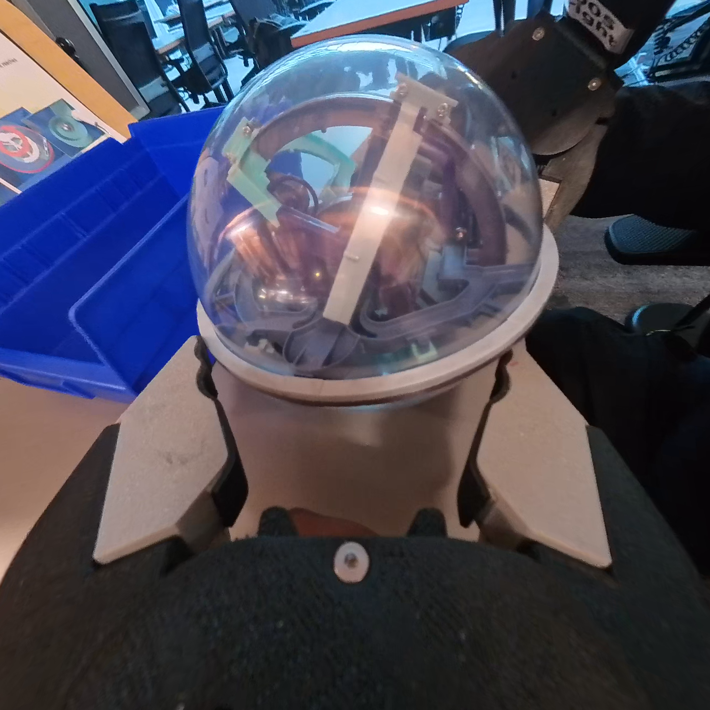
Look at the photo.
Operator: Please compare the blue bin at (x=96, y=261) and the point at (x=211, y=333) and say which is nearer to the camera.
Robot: The point at (x=211, y=333) is closer.
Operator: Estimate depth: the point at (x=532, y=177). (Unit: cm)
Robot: Depth: 10 cm.
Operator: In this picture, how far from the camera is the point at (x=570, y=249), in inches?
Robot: About 50 in.
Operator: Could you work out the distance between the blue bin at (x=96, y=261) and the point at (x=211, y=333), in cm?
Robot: I'd say 31 cm.
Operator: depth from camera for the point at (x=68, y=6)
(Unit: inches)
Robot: That's 24 in.
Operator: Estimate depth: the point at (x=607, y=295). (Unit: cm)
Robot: I'd say 111 cm.
